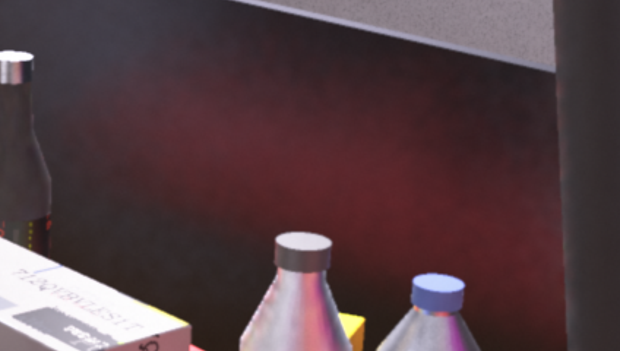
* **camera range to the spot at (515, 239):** 1.139 m
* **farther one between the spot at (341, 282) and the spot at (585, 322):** the spot at (341, 282)
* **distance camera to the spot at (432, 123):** 1.181 m
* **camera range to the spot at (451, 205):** 1.179 m
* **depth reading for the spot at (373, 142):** 1.229 m
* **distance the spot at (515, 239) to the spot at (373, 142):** 0.158 m
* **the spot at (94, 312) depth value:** 0.657 m
